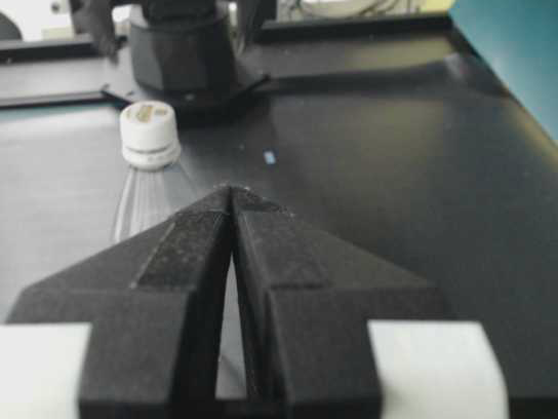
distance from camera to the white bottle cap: 0.359 m
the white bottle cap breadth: 0.030 m
